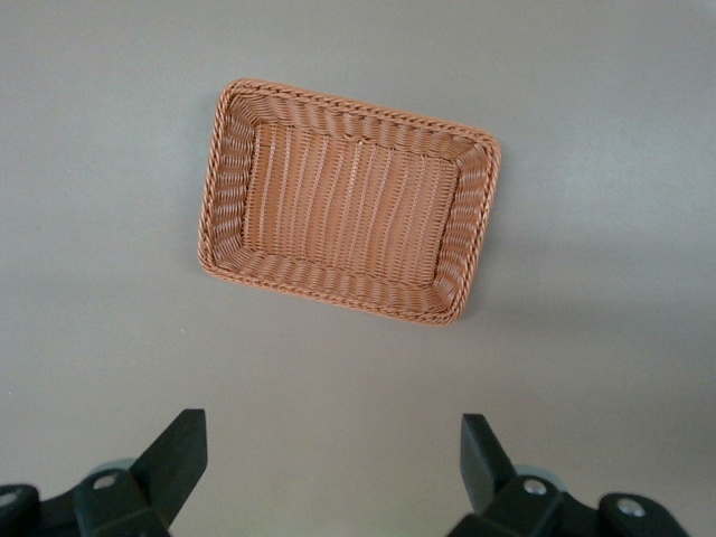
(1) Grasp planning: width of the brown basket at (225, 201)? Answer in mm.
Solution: Approximately 245 millimeters.
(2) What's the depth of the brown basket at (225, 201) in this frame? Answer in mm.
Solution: It's about 559 millimeters away.
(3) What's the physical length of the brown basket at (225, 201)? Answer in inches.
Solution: That's around 13.7 inches.
